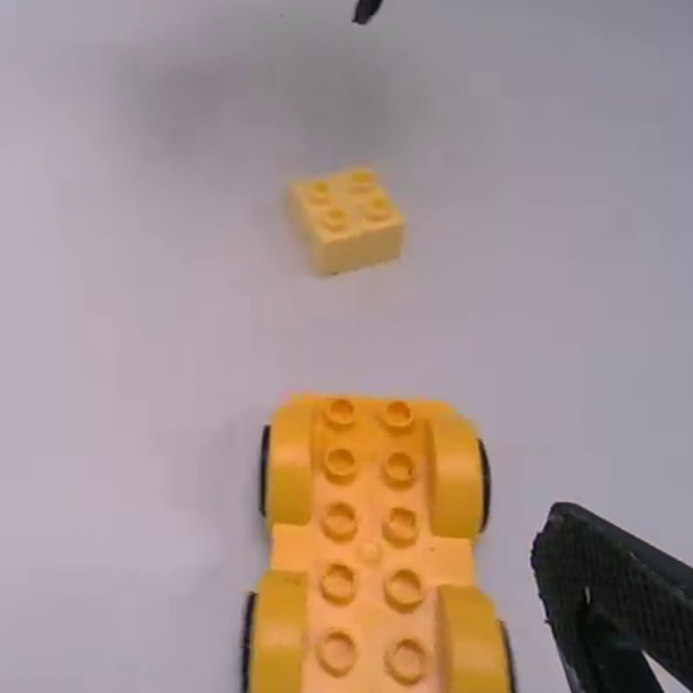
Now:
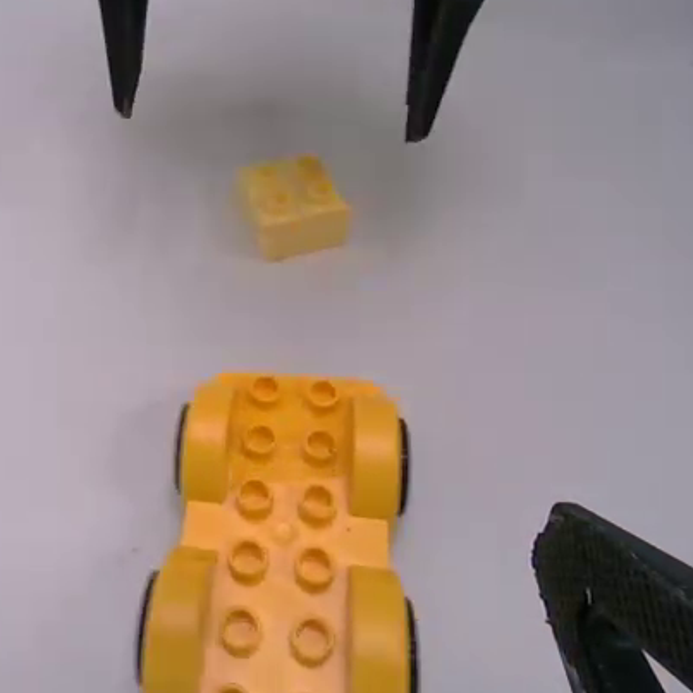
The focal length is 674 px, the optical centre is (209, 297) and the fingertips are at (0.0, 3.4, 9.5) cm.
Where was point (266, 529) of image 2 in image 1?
[353, 550]
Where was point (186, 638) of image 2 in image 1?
[291, 658]
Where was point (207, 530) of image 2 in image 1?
[295, 552]
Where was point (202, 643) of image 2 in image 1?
[302, 663]
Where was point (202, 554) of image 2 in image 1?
[294, 576]
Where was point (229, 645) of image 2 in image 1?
[328, 665]
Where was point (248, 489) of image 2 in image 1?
[334, 511]
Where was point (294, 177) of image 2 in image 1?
[350, 192]
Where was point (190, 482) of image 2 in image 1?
[275, 505]
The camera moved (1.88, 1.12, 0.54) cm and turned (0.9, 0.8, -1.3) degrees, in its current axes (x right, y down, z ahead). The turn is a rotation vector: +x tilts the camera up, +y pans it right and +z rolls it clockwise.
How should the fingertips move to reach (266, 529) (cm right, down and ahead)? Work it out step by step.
In image 1: (353, 550)
Lens distortion: small
With the camera's turn undone = (353, 550) rotated by (-0.9, -0.8, 1.3) degrees = (338, 565)
Disparity in x = 338 − 266 = 72 px
Pixels from centre = 338 − 209 = 129 px
Depth = (focal length × move right − pixels from centre × move ahead) ÷ disparity = (674 × 1.88 − 129 × 0.54) ÷ 72 = (1267.12 − 69.66) ÷ 72 = 1197.46 ÷ 72 = 16.6 cm
Right of the camera = (x − centre x) × depth ÷ focal length = (266 − 209) × 16.6 ÷ 674 = 1.4 cm
Down from the camera = (y − centre y) × depth ÷ focal length = (529 − 297) × 16.6 ÷ 674 = 5.7 cm
From the fingertips = (right, down, depth) − fingertips = (1.4, 5.7, 16.6) − (0.0, 3.4, 9.5) = (1.4, 2.3, 7.1) cm
If I closed now, would that point be between the fingertips? no
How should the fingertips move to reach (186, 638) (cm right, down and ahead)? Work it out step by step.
In image 1: (291, 658)
Lens distortion: small
With the camera's turn undone = (291, 658) rotated by (-0.9, -0.8, 1.3) degrees = (274, 673)
Disparity in x = 274 − 186 = 88 px
Pixels from centre = 274 − 209 = 65 px
Depth = (focal length × move right − pixels from centre × move ahead) ÷ disparity = (674 × 1.88 − 65 × 0.54) ÷ 88 = (1267.12 − 35.1) ÷ 88 = 1232.02 ÷ 88 = 14.0 cm
Right of the camera = (x − centre x) × depth ÷ focal length = (186 − 209) × 14.0 ÷ 674 = -0.5 cm
Down from the camera = (y − centre y) × depth ÷ focal length = (638 − 297) × 14.0 ÷ 674 = 7.1 cm
From the fingertips = (right, down, depth) − fingertips = (-0.5, 7.1, 14.0) − (0.0, 3.4, 9.5) = (-0.5, 3.7, 4.5) cm
If I closed now, would that point be between the fingertips? no
